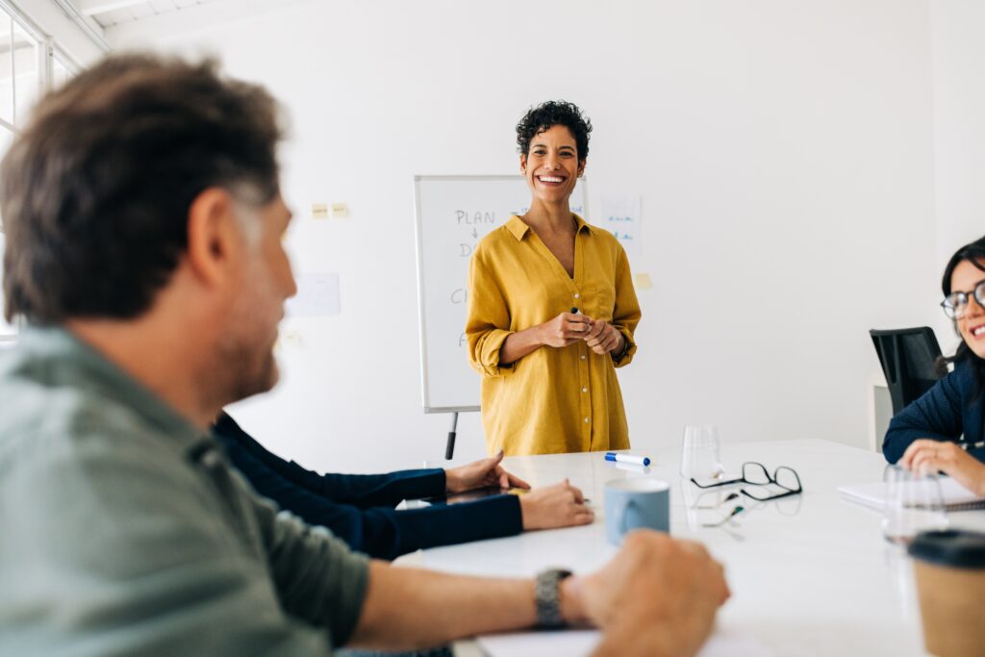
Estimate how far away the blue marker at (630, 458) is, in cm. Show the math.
Edge pixels: (604, 455), (651, 462)
Real size across the line of sight: about 11.2 cm
Size in the image = sqrt((651 - 604)^2 + (462 - 455)^2) = 48 px
Focal length: about 680 px
Distance from the camera = focal length * real size / size in the image = 680 * 11.2 / 48 = 158.7 cm
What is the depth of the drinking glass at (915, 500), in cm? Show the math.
Edge pixels: (906, 469), (906, 545)
Real size across the line of sight: about 10.6 cm
Size in the image = 545 - 469 = 76 px
Distance from the camera = focal length * real size / size in the image = 680 * 10.6 / 76 = 94.8 cm
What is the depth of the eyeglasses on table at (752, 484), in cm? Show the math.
Edge pixels: (689, 477), (801, 493)
Real size across the line of sight: about 23.6 cm
Size in the image = sqrt((801 - 689)^2 + (493 - 477)^2) = 113 px
Distance from the camera = focal length * real size / size in the image = 680 * 23.6 / 113 = 142.0 cm
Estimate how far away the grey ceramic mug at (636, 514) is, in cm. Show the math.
Edge pixels: (604, 511), (670, 511)
Real size across the line of sight: about 9.8 cm
Size in the image = 670 - 604 = 66 px
Distance from the camera = focal length * real size / size in the image = 680 * 9.8 / 66 = 101.0 cm
